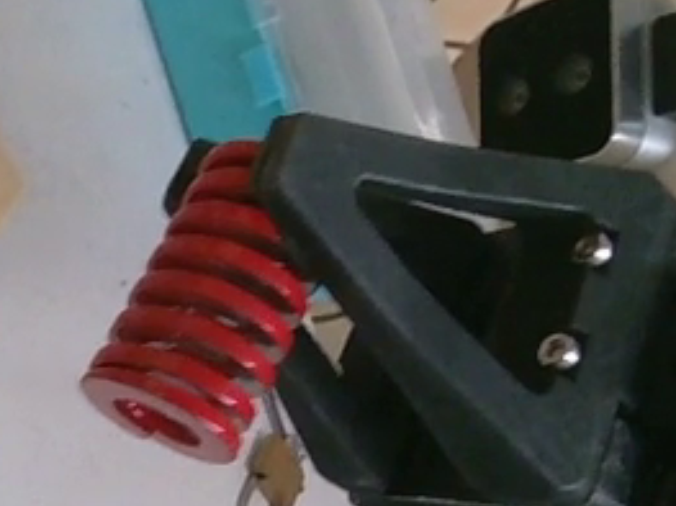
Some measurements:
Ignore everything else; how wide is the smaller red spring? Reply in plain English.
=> I'd estimate 2.9 cm.
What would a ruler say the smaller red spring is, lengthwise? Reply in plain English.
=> close to 4.6 cm
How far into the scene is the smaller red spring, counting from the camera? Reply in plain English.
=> Its depth is about 17.5 cm.
